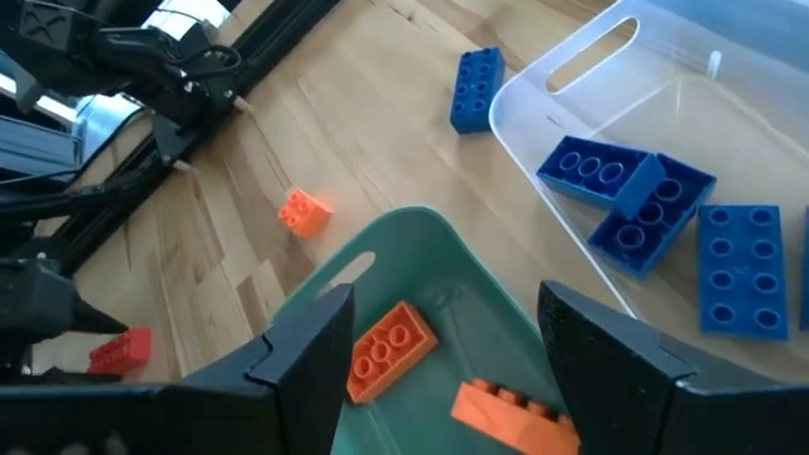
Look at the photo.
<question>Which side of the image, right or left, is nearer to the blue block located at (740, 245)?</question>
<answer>right</answer>
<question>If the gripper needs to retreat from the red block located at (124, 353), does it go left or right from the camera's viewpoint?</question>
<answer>right</answer>
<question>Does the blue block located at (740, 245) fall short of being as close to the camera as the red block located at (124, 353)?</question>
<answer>no</answer>
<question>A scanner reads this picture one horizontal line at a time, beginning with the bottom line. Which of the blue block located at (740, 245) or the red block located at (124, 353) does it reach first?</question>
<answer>the red block</answer>
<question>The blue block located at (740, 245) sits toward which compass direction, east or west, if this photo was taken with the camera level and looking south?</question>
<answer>west</answer>
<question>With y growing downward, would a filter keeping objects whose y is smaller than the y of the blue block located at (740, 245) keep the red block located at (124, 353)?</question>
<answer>no</answer>
